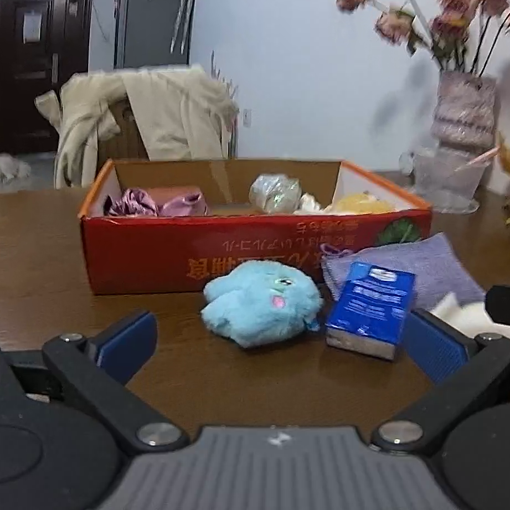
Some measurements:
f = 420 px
Give your best guess for how wide the light-blue plush toy located at 262,303 is.
[1] 195 mm
[2] 40 mm
[3] 89 mm
3
Distance from camera: which is greater, the red cardboard box located at 251,252 or the light-blue plush toy located at 262,303?
[1] the light-blue plush toy
[2] the red cardboard box
2
How much distance separates the camera from the brown wooden table located at 24,286?
[1] 323 mm
[2] 535 mm
1
What's the depth of the white sponge located at 464,313 in this frame?
[1] 154 mm
[2] 252 mm
2
Given the lilac fabric pouch located at 395,266 and the mauve satin scrunchie located at 140,202, return the one closer to the camera.
[1] the lilac fabric pouch
[2] the mauve satin scrunchie
1
Give me the depth of the blue tissue pack located at 371,309.
[1] 60 mm
[2] 291 mm
[3] 133 mm
2
